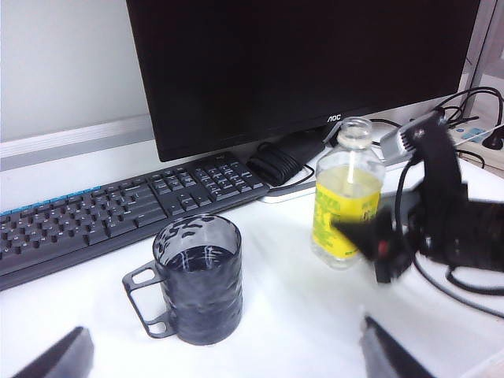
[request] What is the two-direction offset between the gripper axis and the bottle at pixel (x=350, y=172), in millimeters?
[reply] You'd move 98 millimeters right and 78 millimeters down.
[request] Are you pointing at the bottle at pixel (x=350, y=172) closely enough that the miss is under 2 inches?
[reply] no
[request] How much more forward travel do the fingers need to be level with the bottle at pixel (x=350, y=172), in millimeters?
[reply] Close to 256 millimeters.
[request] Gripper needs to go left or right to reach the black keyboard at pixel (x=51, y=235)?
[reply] It's left for the black keyboard at pixel (x=51, y=235).
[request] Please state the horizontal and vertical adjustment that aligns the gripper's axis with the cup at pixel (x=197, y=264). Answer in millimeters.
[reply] Shift 56 millimeters left and 167 millimeters down.
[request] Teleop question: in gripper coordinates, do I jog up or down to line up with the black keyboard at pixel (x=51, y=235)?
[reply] It's down.
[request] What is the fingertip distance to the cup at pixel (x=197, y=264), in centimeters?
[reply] 28.2 centimeters from the fingertips.
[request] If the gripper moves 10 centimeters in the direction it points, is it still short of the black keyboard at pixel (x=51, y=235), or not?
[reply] yes
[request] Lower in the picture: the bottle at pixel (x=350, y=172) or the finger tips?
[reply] The finger tips are lower in the picture.
